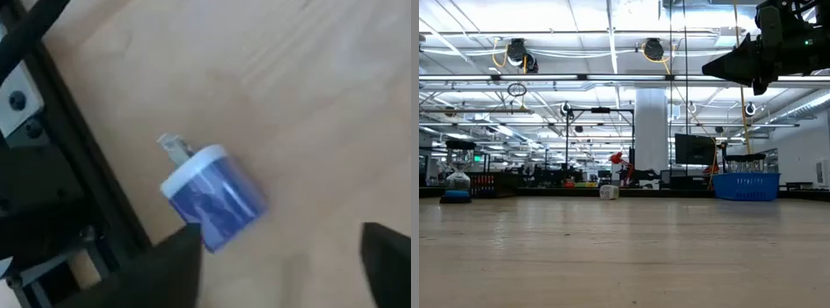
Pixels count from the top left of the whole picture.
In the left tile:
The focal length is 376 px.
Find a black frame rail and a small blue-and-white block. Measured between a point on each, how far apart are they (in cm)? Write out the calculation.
Black frame rail: at (92, 189), depth ≈ 15.0 cm
Small blue-and-white block: at (211, 198), depth ≈ 16.2 cm
Difference in the image plane ≈ 4.7 cm
Depth difference = 16.2 - 15.0 = 1.2 cm
Distance = sqrt(difference in the image plane^2 + depth difference^2) = sqrt(4.7^2 + 1.2^2) = 4.9 cm
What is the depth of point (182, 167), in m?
0.17
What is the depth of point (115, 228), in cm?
17.7
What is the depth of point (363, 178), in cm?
15.5
